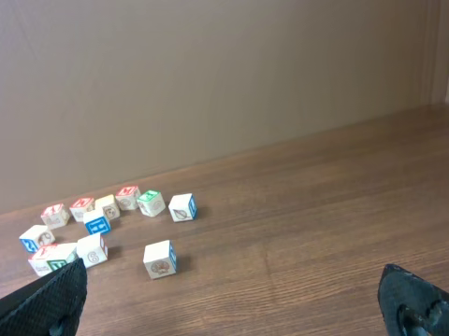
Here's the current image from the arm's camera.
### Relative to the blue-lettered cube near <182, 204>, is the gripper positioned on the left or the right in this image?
right

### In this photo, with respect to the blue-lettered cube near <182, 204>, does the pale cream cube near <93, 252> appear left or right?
left

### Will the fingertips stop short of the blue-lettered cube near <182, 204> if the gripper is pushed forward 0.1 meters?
Yes

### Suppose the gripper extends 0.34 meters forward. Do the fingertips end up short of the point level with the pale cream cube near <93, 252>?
No

